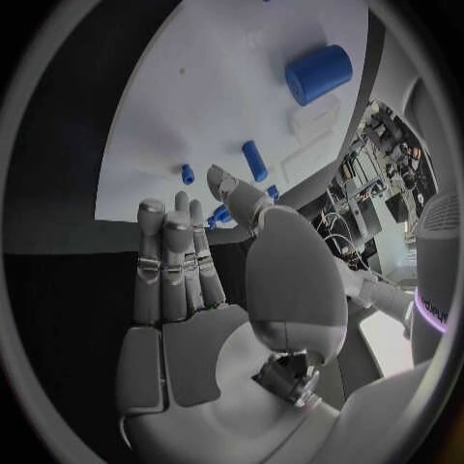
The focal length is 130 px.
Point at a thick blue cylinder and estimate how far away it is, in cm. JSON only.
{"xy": [255, 161], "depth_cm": 13.2}
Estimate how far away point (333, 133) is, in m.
0.17
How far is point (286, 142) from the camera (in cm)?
17.2
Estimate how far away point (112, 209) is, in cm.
14.2
